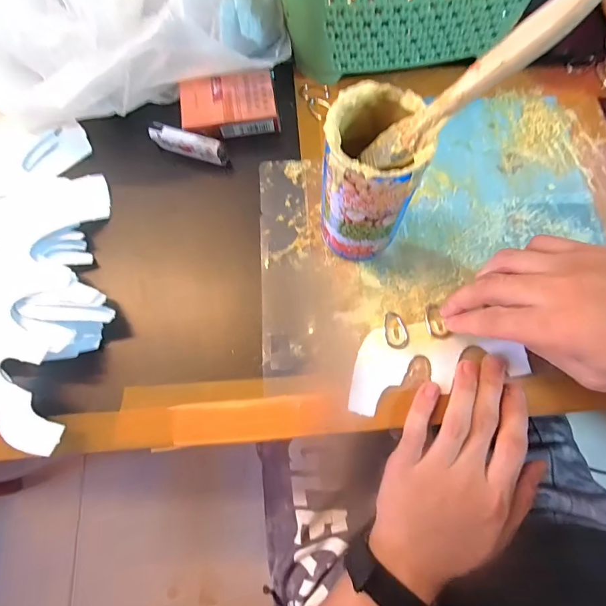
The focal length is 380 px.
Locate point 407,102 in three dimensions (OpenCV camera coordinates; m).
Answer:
(0.064, -0.123, 0.225)

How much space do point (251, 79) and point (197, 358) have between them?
0.26m

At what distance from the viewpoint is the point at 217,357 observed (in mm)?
312

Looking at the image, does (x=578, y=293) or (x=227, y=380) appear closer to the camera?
(x=578, y=293)

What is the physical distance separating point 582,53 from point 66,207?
545mm

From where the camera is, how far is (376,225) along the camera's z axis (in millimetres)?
260

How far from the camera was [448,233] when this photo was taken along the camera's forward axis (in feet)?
1.08

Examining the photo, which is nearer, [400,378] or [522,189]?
[400,378]

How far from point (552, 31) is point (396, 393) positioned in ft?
0.78

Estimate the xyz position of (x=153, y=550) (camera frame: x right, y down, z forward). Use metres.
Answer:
(-0.361, 0.598, 0.959)

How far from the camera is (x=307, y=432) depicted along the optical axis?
0.29m

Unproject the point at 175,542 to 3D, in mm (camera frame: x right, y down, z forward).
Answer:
(-306, 578, 955)

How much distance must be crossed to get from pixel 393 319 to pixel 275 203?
14.9 centimetres

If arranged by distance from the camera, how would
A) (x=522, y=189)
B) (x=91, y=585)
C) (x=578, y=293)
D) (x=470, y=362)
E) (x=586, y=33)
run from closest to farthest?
(x=578, y=293), (x=470, y=362), (x=522, y=189), (x=586, y=33), (x=91, y=585)

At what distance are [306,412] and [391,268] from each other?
138 mm

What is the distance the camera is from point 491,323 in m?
0.24

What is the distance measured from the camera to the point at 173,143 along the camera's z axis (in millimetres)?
350

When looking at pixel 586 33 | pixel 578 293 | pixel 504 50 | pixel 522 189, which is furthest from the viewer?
pixel 586 33

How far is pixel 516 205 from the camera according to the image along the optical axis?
0.33m

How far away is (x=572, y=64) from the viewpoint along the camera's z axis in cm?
38.7

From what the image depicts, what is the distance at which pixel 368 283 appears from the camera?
318mm

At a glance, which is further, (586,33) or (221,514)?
(221,514)

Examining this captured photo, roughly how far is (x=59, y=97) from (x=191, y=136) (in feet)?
0.33
